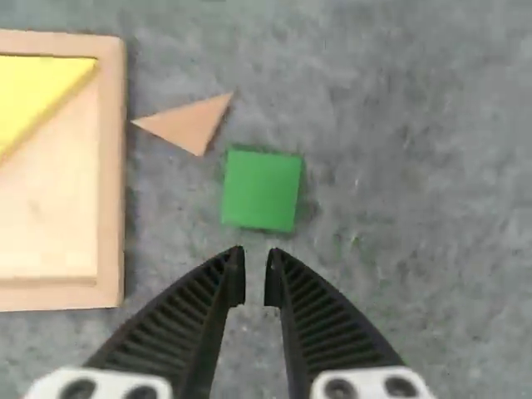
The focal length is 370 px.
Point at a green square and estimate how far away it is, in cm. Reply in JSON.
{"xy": [262, 189], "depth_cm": 18.0}
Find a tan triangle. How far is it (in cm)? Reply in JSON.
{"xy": [187, 122], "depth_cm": 18.0}
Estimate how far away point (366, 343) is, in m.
0.086
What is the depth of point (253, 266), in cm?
18.6
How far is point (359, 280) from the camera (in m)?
0.194
